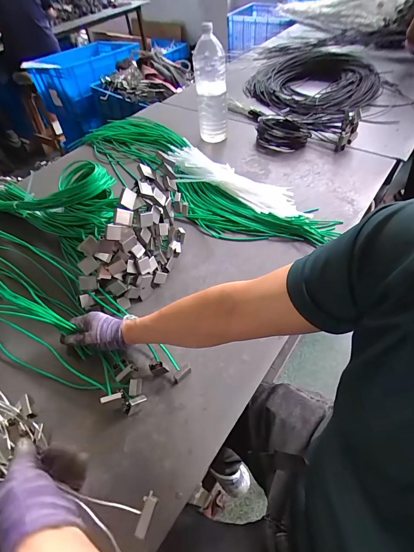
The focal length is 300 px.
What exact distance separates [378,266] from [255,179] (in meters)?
0.683

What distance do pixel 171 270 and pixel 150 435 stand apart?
13.66 inches

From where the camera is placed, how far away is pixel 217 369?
0.555 metres

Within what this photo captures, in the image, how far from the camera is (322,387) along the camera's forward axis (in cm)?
117.8

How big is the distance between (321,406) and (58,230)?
0.681 metres

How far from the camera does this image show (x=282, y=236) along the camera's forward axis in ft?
2.424

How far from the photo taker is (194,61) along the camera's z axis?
0.869 m

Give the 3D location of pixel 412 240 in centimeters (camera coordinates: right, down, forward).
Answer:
(16.4, -2.9, 24.0)

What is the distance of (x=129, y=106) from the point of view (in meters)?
1.542

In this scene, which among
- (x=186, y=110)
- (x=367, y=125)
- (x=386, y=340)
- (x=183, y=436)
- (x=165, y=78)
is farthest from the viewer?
(x=165, y=78)

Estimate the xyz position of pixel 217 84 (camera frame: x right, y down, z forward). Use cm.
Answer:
(3.1, -57.1, 89.5)

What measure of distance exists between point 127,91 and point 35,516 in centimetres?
167.5

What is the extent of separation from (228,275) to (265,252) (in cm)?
11.2

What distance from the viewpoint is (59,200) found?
70.5 centimetres

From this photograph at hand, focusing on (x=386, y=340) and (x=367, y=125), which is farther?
(x=367, y=125)

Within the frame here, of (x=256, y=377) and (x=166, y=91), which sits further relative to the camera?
(x=166, y=91)

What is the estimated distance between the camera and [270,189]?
82.1 cm

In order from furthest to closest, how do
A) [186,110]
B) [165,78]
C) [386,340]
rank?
1. [165,78]
2. [186,110]
3. [386,340]

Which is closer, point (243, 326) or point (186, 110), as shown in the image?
point (243, 326)

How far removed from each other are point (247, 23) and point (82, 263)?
7.483ft

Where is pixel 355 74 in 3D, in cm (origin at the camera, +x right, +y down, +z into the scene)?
(57.2, -77.3, 115.4)

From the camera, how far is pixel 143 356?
0.578 meters

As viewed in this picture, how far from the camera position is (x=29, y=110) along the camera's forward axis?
2259 mm
